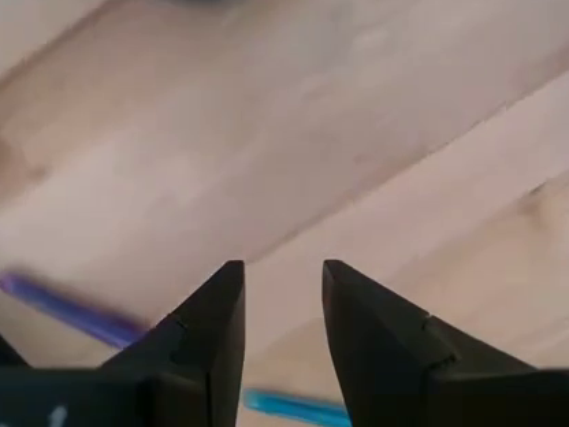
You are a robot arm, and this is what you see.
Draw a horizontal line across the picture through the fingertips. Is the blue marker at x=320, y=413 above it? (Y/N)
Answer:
N
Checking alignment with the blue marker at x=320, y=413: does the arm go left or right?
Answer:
right
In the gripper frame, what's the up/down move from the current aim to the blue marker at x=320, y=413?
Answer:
146mm down
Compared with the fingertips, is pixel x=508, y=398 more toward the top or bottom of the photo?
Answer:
bottom
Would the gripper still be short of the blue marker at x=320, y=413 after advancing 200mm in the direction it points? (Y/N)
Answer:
N
